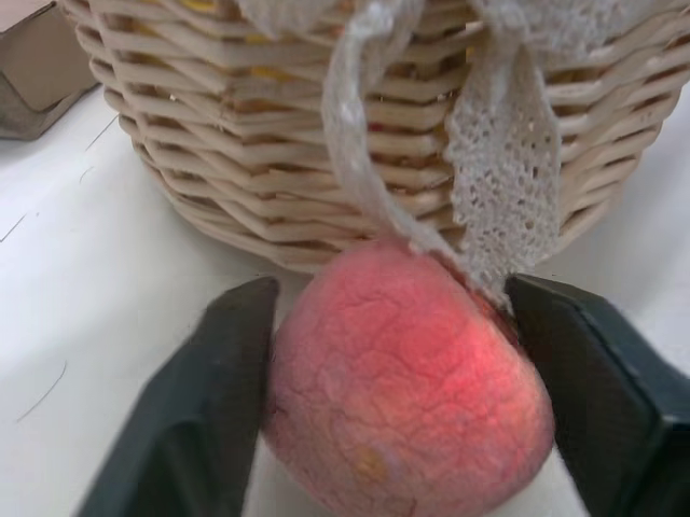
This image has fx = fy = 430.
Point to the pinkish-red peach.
399,389
